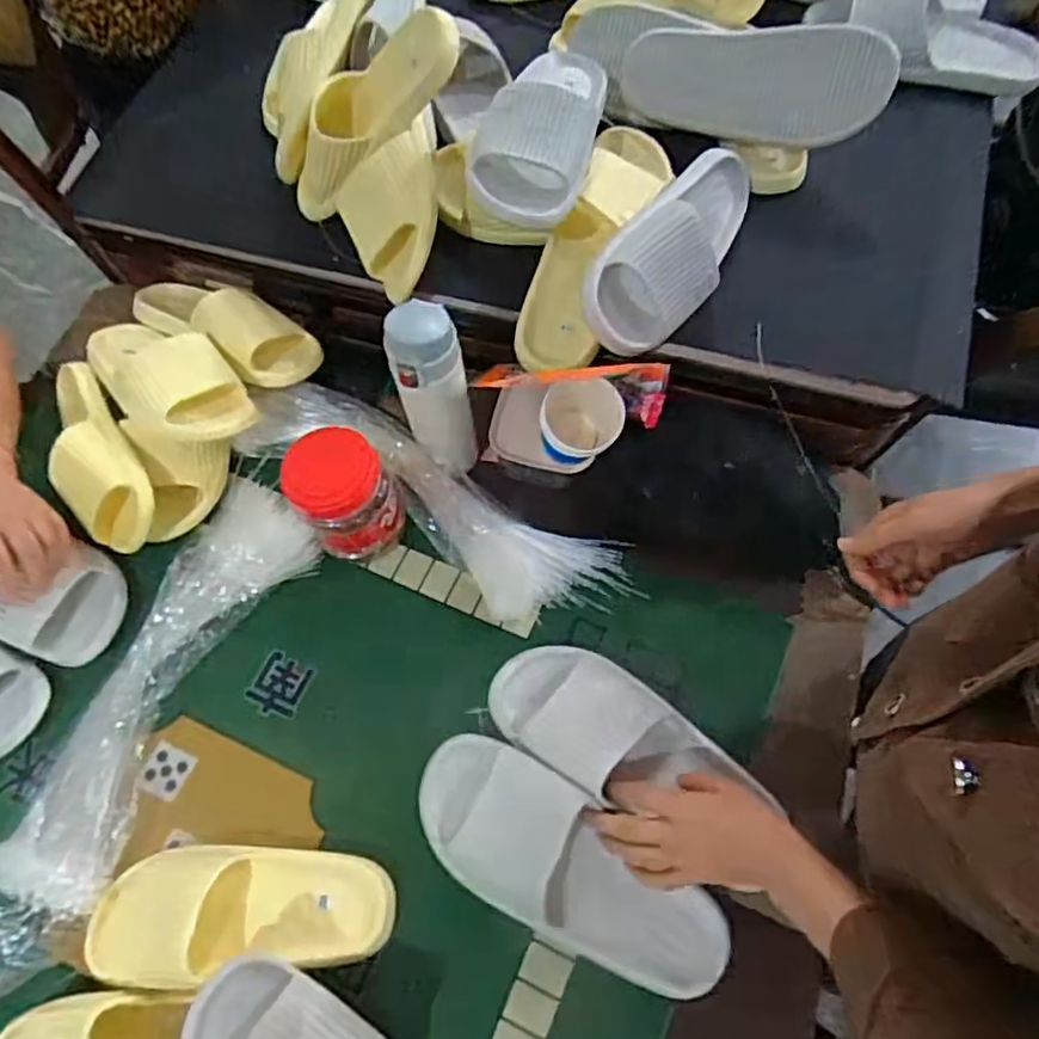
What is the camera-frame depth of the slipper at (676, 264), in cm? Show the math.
Edge pixels: (748, 172), (590, 331)
True size across the line of sight ≈ 21.4 cm
Size in pixels = √((748 − 590)² + (331 − 172)²) = 224 px
Focal length ≈ 730 px
Depth = focal length × true size ÷ size in pixels = 730 × 21.4 ÷ 224 = 69.7 cm
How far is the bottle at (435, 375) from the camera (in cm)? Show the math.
Edge pixels: (413, 298), (456, 473)
True size across the line of sight ≈ 17.0 cm
Size in pixels = √((456 − 413)² + (473 − 298)²) = 180 px
Depth = focal length × true size ÷ size in pixels = 730 × 17.0 ÷ 180 = 68.9 cm
